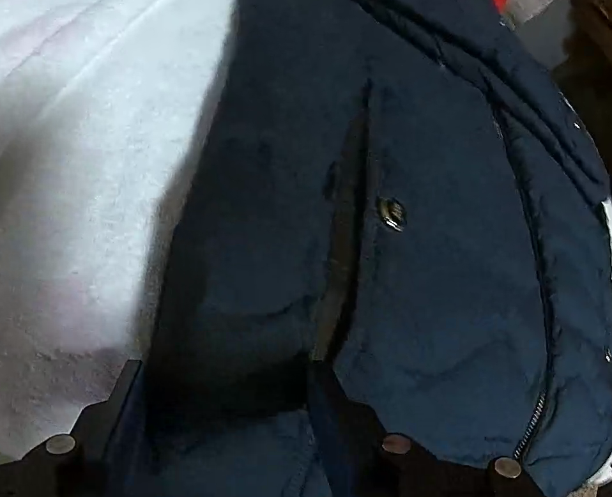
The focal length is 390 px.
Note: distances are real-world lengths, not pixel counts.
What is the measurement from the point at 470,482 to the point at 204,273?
99 mm

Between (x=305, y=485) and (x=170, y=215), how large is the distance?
0.106 m

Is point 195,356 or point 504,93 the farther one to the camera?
point 504,93

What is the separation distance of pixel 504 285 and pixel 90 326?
0.202 m

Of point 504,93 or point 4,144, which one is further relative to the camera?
point 504,93

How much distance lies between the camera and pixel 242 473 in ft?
0.353

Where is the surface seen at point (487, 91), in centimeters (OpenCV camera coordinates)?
(16.9, -14.0, 30.8)

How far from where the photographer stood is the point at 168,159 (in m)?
0.138

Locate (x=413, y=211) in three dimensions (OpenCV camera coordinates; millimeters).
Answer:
(51, -17, 178)

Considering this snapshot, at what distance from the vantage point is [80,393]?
0.100m

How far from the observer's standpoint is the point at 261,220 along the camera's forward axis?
13.9 cm

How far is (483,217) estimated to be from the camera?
0.210m

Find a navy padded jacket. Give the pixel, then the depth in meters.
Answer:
(405,228), 0.172 meters

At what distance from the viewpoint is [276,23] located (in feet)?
0.624

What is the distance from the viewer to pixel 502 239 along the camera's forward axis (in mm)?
215

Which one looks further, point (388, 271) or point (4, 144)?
point (388, 271)

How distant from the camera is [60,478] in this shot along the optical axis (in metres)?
0.055

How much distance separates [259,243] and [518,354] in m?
0.159
